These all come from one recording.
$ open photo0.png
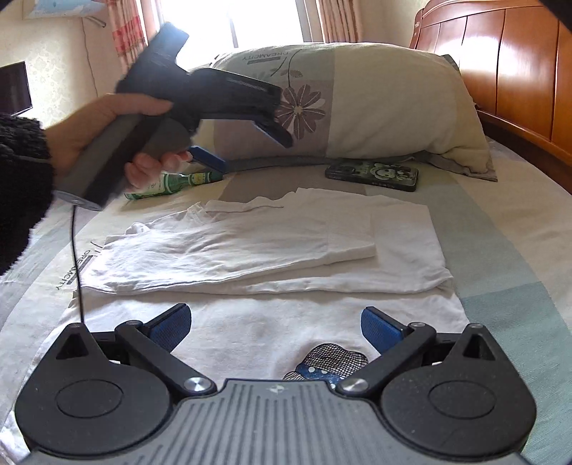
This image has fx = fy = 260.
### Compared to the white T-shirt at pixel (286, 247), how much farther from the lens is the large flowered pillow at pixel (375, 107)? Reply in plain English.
The depth of the large flowered pillow at pixel (375, 107) exceeds that of the white T-shirt at pixel (286, 247) by 4.4 inches.

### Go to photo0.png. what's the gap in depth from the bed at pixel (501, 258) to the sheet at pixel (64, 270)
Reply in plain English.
Subtracting the depth of the bed at pixel (501, 258) from that of the sheet at pixel (64, 270) gives 5.7 inches.

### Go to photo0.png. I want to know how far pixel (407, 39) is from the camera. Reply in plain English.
The distance from the camera to pixel (407, 39) is 51.6 inches.

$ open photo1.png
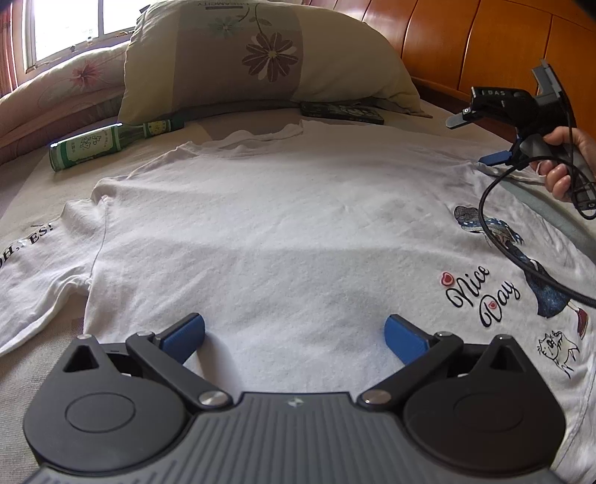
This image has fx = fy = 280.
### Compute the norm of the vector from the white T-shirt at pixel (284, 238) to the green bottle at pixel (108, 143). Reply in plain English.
As the crow flies, the white T-shirt at pixel (284, 238) to the green bottle at pixel (108, 143) is 14.1 inches.

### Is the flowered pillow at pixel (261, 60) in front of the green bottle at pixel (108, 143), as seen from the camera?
Nope

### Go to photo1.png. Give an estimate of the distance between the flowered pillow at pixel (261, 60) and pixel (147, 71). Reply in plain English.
The actual distance between the flowered pillow at pixel (261, 60) and pixel (147, 71) is close to 8.3 inches.

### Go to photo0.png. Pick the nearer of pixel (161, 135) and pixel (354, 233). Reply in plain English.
Between pixel (161, 135) and pixel (354, 233), the one closer to the camera is pixel (161, 135).

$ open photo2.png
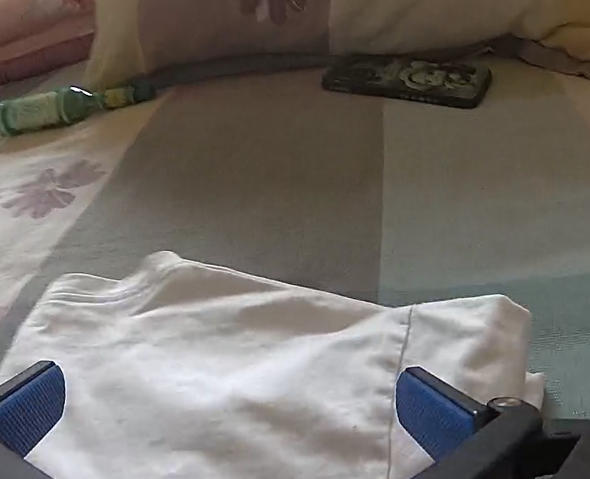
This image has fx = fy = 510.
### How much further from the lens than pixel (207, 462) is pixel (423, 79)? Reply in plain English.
Subtracting the depth of pixel (207, 462) from that of pixel (423, 79) gives 11.4 inches.

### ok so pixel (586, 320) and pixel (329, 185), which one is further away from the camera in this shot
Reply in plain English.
Between pixel (586, 320) and pixel (329, 185), the one lying at greater depth is pixel (329, 185).

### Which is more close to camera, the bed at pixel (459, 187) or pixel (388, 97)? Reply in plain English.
Out of the bed at pixel (459, 187) and pixel (388, 97), closest to the camera is the bed at pixel (459, 187).

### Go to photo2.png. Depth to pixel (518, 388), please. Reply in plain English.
From where the picture was taken, pixel (518, 388) is about 6.7 inches away.

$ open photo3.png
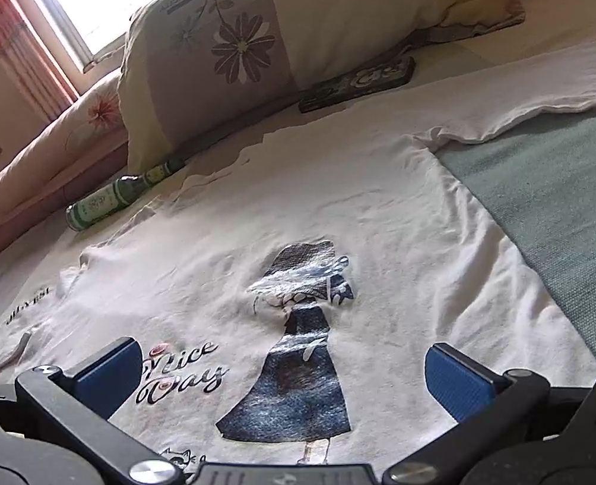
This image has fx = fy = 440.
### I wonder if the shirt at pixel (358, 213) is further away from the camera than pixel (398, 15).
Nope

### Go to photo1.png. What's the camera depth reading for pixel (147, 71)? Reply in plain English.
By my estimate, pixel (147, 71) is 14.5 inches from the camera.

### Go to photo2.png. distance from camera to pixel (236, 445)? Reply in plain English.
Measured from the camera, pixel (236, 445) is 7.3 inches away.

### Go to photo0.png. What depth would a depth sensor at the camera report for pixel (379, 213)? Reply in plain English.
The range from the camera to pixel (379, 213) is 12.7 inches.

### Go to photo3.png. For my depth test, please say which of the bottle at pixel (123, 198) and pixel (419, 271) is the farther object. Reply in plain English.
Between pixel (419, 271) and the bottle at pixel (123, 198), the one that lies farther from the camera is the bottle at pixel (123, 198).

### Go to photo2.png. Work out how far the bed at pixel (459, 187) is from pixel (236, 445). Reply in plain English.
Taking depth into account, the bed at pixel (459, 187) and pixel (236, 445) are 8.9 inches apart.

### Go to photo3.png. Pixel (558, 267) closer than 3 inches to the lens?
Nope

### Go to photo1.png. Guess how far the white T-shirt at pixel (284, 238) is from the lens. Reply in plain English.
The white T-shirt at pixel (284, 238) has a depth from the camera of 7.9 inches.

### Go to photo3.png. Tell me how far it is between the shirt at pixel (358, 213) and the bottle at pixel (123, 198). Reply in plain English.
The bottle at pixel (123, 198) lies at a distance from the shirt at pixel (358, 213) of about 20.2 inches.

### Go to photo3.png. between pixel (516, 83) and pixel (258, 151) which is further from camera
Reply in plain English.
Measured from the camera, the farther of pixel (516, 83) and pixel (258, 151) is pixel (258, 151).

